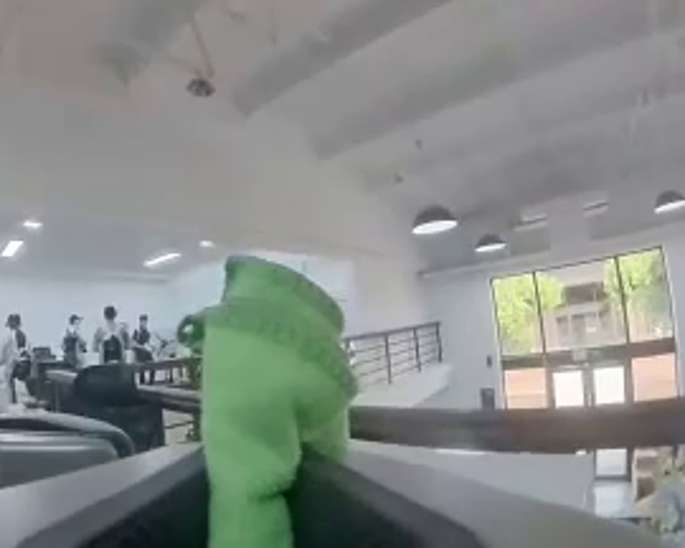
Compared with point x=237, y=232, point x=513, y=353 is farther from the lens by 2.05 m.
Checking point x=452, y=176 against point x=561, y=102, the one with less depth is point x=561, y=102.
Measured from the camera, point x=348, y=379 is 0.11 m away.
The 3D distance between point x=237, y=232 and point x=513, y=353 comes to 4.55 m.
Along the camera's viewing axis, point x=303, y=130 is 4.28 m out.
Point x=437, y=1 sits 2.72 m from the camera.
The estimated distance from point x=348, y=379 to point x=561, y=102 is 4.88 m.
